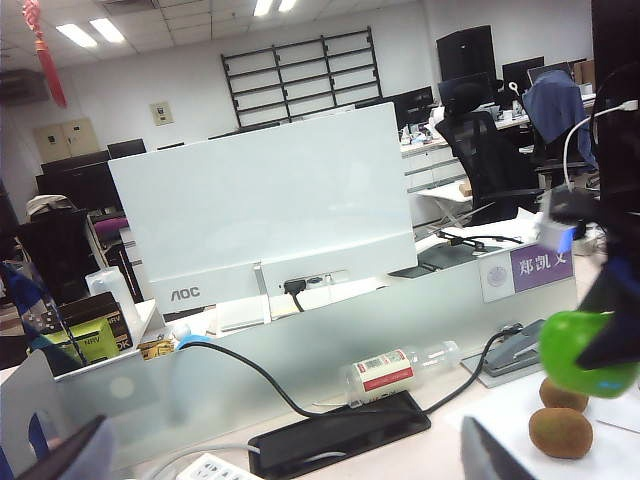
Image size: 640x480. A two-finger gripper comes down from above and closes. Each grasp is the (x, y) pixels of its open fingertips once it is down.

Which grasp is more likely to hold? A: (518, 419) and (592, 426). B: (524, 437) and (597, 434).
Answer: B

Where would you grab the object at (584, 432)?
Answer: [[524, 439], [598, 435]]

